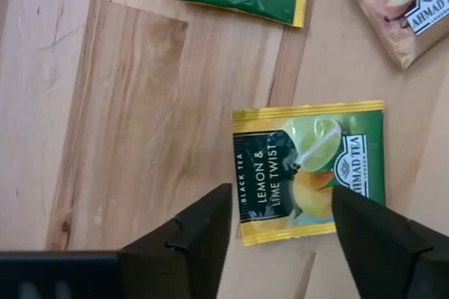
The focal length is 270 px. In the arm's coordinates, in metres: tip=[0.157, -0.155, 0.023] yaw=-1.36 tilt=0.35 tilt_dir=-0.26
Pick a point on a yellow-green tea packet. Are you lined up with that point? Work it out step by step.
Yellow-green tea packet: at (291, 16)
Spot straight below the gripper: (275, 187)
Gap right in the picture ≈ 0.008 m
Gap up in the picture ≈ 0.084 m
Picture right, in the arm's axes = (cos(yaw), sin(yaw)) = (cos(-1.36), sin(-1.36)) = (0.209, -0.978)
Picture up, in the arm's axes = (-sin(yaw), cos(yaw)) = (0.978, 0.209)
Move = gap right * picture right + gap up * picture up = 0.008 * (0.209, -0.978) + 0.084 * (0.978, 0.209) = (0.084, 0.010) m
Goal = tip + move = (0.157, -0.155) + (0.084, 0.010) = (0.241, -0.145) m
Distance to move = sqrt(0.084^2 + 0.010^2) = 0.085 m
Lined up (within 0.02 m)? 0.085 >= 0.02, so no
